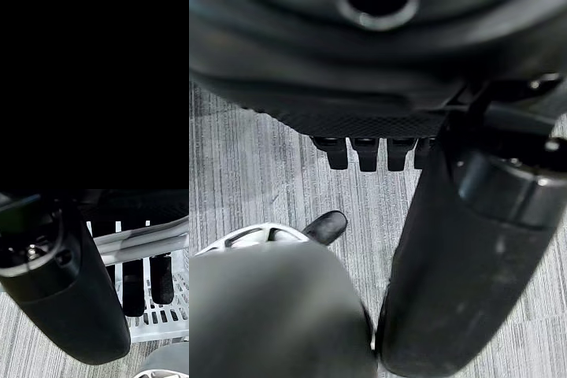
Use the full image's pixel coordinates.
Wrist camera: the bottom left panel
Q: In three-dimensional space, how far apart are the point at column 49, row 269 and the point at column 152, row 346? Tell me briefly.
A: About 23.9 inches apart.
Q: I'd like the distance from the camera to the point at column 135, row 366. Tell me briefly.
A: Approximately 23.7 inches.
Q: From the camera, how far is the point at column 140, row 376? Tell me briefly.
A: Close to 5.9 inches.
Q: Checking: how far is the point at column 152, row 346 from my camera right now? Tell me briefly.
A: It's about 23.1 inches away.
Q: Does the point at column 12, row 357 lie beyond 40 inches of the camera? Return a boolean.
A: False
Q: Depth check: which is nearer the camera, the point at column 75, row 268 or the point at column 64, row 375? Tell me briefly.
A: The point at column 75, row 268 is closer.
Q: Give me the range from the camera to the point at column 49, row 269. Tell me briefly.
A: I'd say 1.9 inches.
